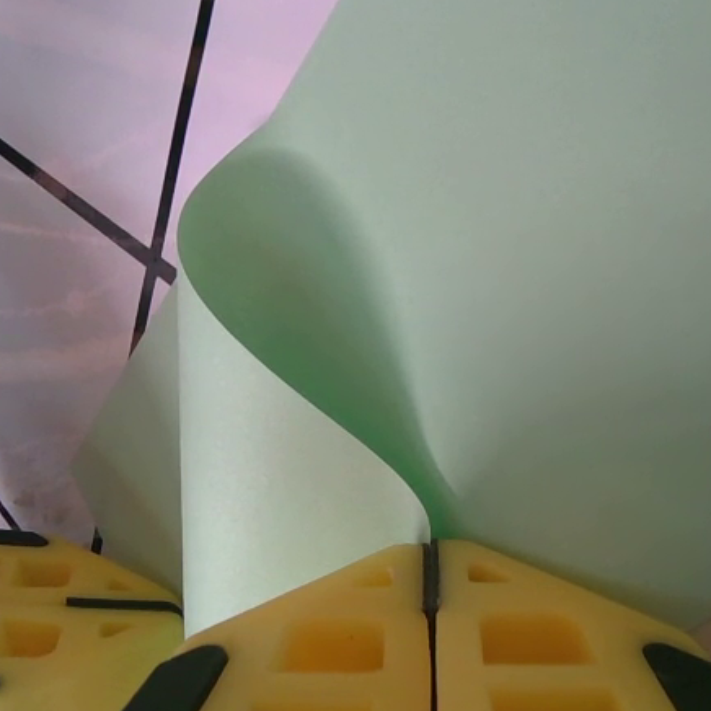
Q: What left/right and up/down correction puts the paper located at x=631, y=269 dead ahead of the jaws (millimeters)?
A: right by 23 millimeters / up by 46 millimeters
